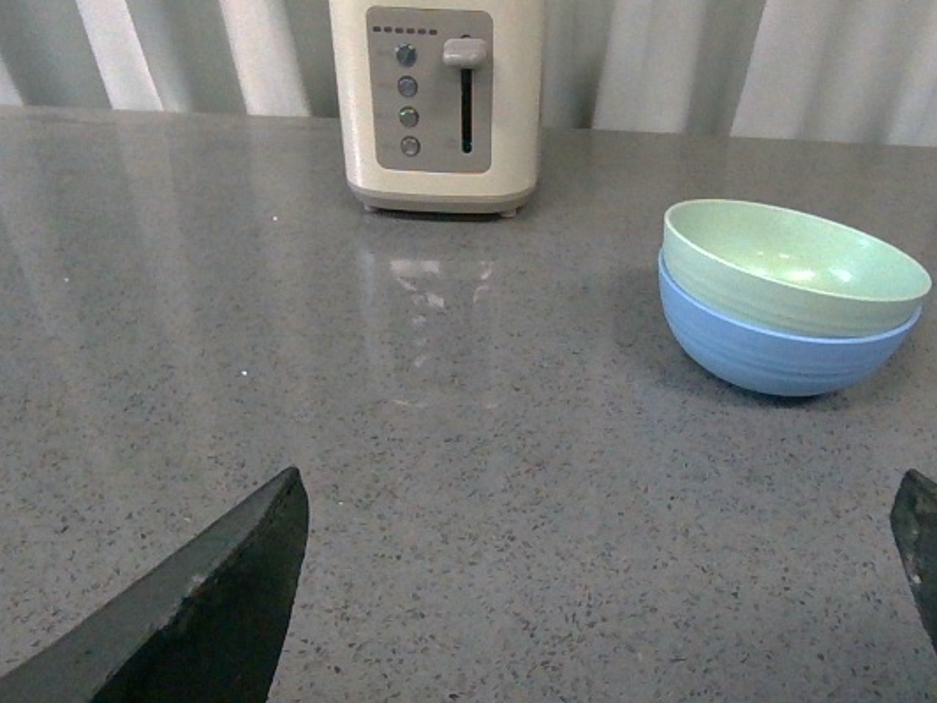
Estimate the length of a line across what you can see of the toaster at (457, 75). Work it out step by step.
Actual span ≈ 14.4 cm
Endpoints: (337, 71), (541, 78)
Span in the image = √((541 − 337)² + (78 − 71)²) = 204 px
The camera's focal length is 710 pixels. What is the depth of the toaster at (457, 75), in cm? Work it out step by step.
Distance from the camera = focal length × actual span / span in the image = 710 × 14.4 / 204 = 50.1 cm
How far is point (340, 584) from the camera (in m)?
0.26
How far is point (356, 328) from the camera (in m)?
0.42
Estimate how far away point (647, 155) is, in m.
0.74
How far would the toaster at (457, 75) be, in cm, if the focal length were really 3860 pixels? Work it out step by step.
Distance from the camera = focal length × actual span / span in the image = 3860 × 14.4 / 204 = 272.5 cm
